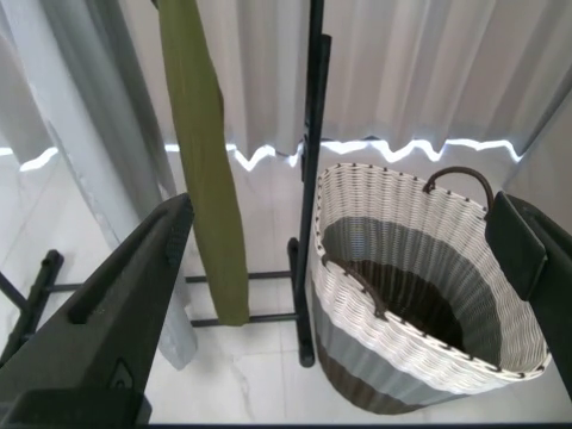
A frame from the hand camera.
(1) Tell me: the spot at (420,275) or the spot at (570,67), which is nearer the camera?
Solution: The spot at (420,275).
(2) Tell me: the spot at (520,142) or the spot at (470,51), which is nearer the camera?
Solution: The spot at (470,51).
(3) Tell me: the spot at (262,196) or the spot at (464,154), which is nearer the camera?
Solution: The spot at (262,196).
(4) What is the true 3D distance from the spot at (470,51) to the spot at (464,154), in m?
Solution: 0.49 m.
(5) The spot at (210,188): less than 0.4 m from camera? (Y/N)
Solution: N.
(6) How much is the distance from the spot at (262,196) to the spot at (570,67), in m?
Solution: 1.26 m.
